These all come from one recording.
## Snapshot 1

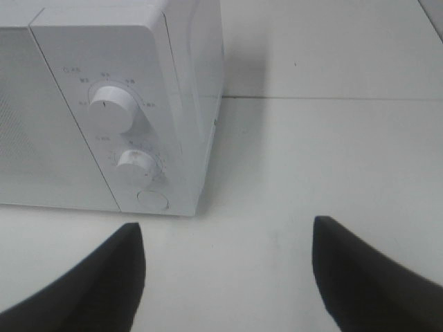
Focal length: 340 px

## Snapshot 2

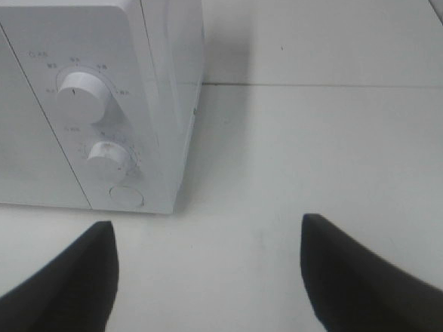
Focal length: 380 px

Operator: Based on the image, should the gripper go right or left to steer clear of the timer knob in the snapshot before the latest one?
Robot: right
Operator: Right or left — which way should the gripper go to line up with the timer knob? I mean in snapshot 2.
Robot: left
